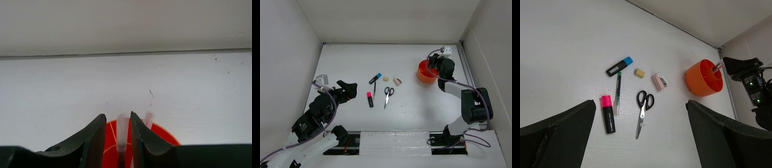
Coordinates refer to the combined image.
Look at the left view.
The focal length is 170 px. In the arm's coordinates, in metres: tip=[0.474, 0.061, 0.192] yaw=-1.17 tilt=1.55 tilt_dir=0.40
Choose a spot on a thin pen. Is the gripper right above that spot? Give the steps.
Thin pen: at (122, 136)
Where the gripper would land: (128, 144)
Offset right in the picture ≈ -0.008 m
Offset up in the picture ≈ 0.017 m
Picture right, in the arm's axes = (cos(yaw), sin(yaw)) = (cos(-1.17), sin(-1.17)) = (0.390, -0.921)
Picture up, in the arm's axes = (-sin(yaw), cos(yaw)) = (0.921, 0.390)
Move = offset right · picture right + offset up · picture up = -0.008 · (0.390, -0.921) + 0.017 · (0.921, 0.390) = (0.013, 0.014) m
Goal = tip + move = (0.474, 0.061) + (0.013, 0.014) = (0.487, 0.075) m
Length of the move = √(0.013² + 0.014²) = 0.019 m
Lined up (within 0.02 m)? 0.019 < 0.02, so yes
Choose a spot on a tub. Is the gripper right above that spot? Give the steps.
Tub: at (167, 135)
Where the gripper would land: (128, 144)
Offset right in the picture ≈ 0.049 m
Offset up in the picture ≈ 0.012 m
Picture right, in the arm's axes = (cos(yaw), sin(yaw)) = (cos(-1.17), sin(-1.17)) = (0.390, -0.921)
Picture up, in the arm's axes = (-sin(yaw), cos(yaw)) = (0.921, 0.390)
Move = offset right · picture right + offset up · picture up = 0.049 · (0.390, -0.921) + 0.012 · (0.921, 0.390) = (0.030, -0.040) m
Goal = tip + move = (0.474, 0.061) + (0.030, -0.040) = (0.504, 0.021) m
Length of the move = √(0.030² + (-0.040)²) = 0.050 m
Lined up (within 0.02 m)? 0.050 ≥ 0.02, so no
